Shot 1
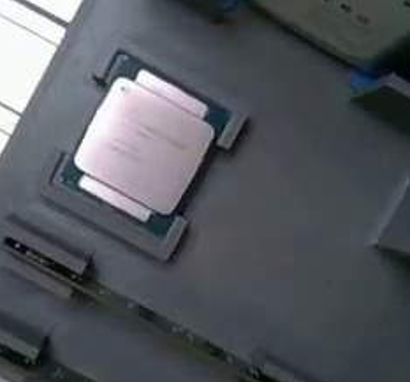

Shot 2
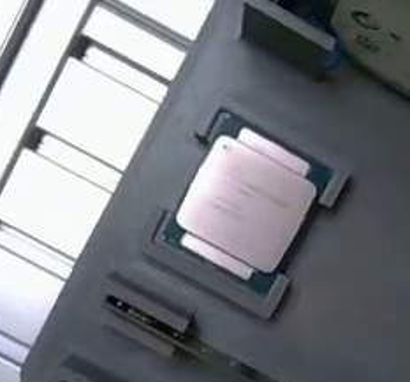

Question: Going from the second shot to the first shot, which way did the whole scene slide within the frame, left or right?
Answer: left

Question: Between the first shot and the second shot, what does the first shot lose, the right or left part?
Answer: left

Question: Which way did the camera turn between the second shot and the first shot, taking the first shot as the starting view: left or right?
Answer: left

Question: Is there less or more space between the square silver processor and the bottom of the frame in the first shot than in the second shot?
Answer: more

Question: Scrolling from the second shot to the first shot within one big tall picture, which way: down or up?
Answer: down

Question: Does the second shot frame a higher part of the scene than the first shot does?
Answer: yes

